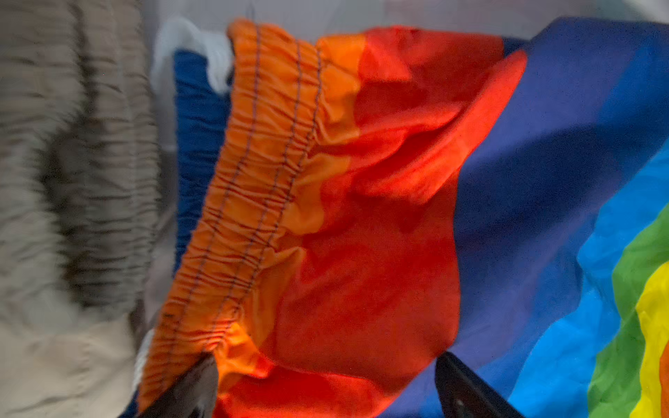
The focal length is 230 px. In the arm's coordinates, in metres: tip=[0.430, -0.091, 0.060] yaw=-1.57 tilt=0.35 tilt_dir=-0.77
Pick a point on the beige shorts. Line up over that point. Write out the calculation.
Beige shorts: pixel (72, 181)
Spot straight below the gripper: (324, 361)
Error right in the picture ≈ -0.091 m
Error up in the picture ≈ 0.066 m
Picture right, in the arm's axes = (cos(yaw), sin(yaw)) = (cos(-1.57), sin(-1.57)) = (0.001, -1.000)
Picture up, in the arm's axes = (-sin(yaw), cos(yaw)) = (1.000, 0.001)
Move = error right × picture right + error up × picture up = -0.091 × (0.001, -1.000) + 0.066 × (1.000, 0.001) = (0.066, 0.091) m
Goal = tip + move = (0.430, -0.091) + (0.066, 0.091) = (0.496, 0.000) m
Distance to move = √(0.066² + 0.091²) = 0.112 m
Already lined up (within 0.02 m)? 0.112 ≥ 0.02, so no
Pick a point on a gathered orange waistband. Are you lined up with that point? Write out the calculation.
Gathered orange waistband: pixel (253, 173)
Spot straight below the gripper: (324, 361)
Error right in the picture ≈ -0.023 m
Error up in the picture ≈ 0.068 m
Picture right, in the arm's axes = (cos(yaw), sin(yaw)) = (cos(-1.57), sin(-1.57)) = (0.001, -1.000)
Picture up, in the arm's axes = (-sin(yaw), cos(yaw)) = (1.000, 0.001)
Move = error right × picture right + error up × picture up = -0.023 × (0.001, -1.000) + 0.068 × (1.000, 0.001) = (0.068, 0.023) m
Goal = tip + move = (0.430, -0.091) + (0.068, 0.023) = (0.498, -0.068) m
Distance to move = √(0.068² + 0.023²) = 0.072 m
Lined up (within 0.02 m)? 0.072 ≥ 0.02, so no
